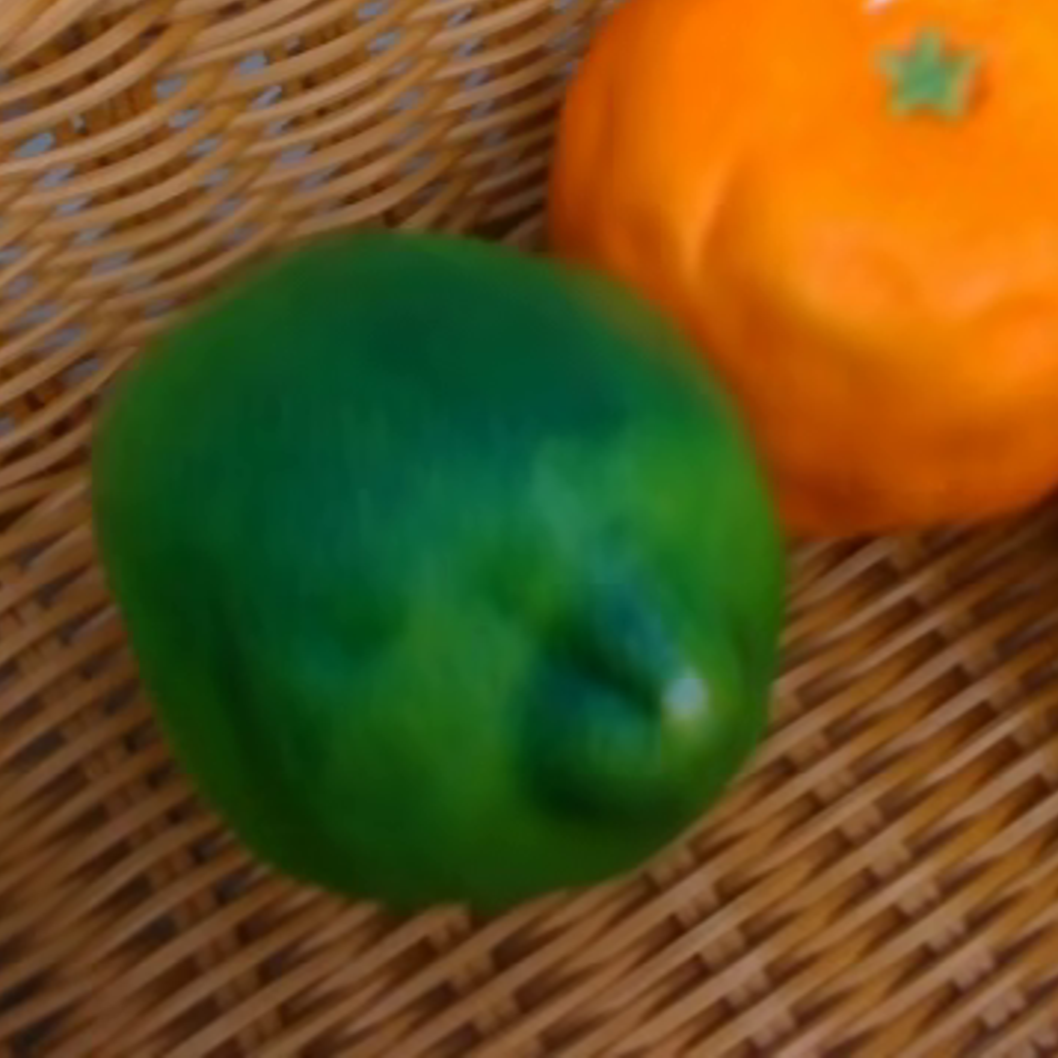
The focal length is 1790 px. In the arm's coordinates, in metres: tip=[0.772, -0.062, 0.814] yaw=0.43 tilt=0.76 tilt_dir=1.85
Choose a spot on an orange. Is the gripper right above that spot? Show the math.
Orange: at (887, 203)
Where the gripper would land: (501, 820)
Offset right in the image: about 0.039 m
Offset up in the image: about 0.058 m
Image right, in the arm's axes = (cos(yaw), sin(yaw)) = (cos(0.43), sin(0.43)) = (0.909, 0.417)
Image up, in the arm's axes = (-sin(yaw), cos(yaw)) = (-0.417, 0.909)
Move = offset right * image right + offset up * image up = 0.039 * (0.909, 0.417) + 0.058 * (-0.417, 0.909) = (0.011, 0.069) m
New position = tip + move = (0.772, -0.062) + (0.011, 0.069) = (0.783, 0.007) m
Distance to move = sqrt(0.011^2 + 0.069^2) = 0.070 m
Lined up (within 0.02 m)? 0.070 >= 0.02, so no
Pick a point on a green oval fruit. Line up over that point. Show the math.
Green oval fruit: at (446, 570)
Where the gripper would land: (501, 820)
Offset right in the image: about -0.005 m
Offset up in the image: about 0.018 m
Image right, in the arm's axes = (cos(yaw), sin(yaw)) = (cos(0.43), sin(0.43)) = (0.909, 0.417)
Image up, in the arm's axes = (-sin(yaw), cos(yaw)) = (-0.417, 0.909)
Move = offset right * image right + offset up * image up = -0.005 * (0.909, 0.417) + 0.018 * (-0.417, 0.909) = (-0.012, 0.014) m
New position = tip + move = (0.772, -0.062) + (-0.012, 0.014) = (0.760, -0.048) m
Distance to move = sqrt((-0.012)^2 + 0.014^2) = 0.018 m
Lined up to begin with (within 0.02 m)? 0.018 < 0.02, so yes
